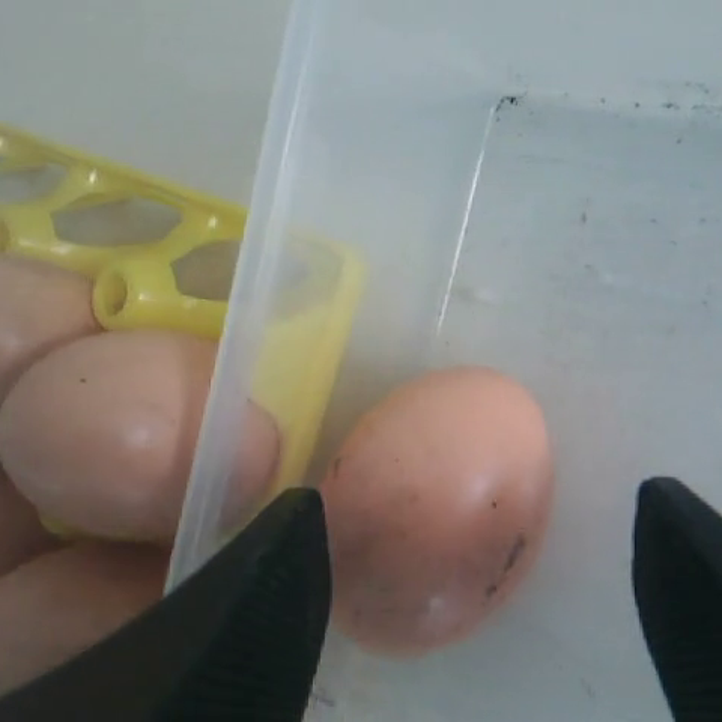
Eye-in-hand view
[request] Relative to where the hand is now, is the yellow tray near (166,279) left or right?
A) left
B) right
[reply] A
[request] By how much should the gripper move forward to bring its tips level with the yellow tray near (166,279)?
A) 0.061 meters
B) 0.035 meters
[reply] A
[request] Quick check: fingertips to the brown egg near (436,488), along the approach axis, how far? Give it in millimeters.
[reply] 6 millimeters.
